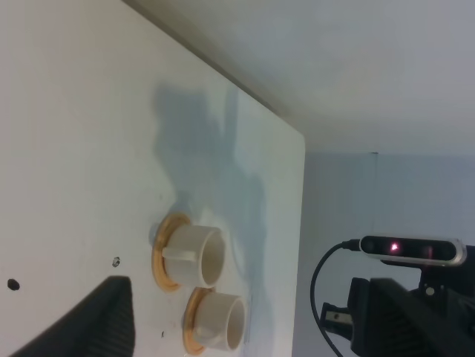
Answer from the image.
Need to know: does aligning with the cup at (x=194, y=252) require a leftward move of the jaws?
Yep

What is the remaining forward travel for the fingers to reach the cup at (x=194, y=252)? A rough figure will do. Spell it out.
Twenty-two centimetres

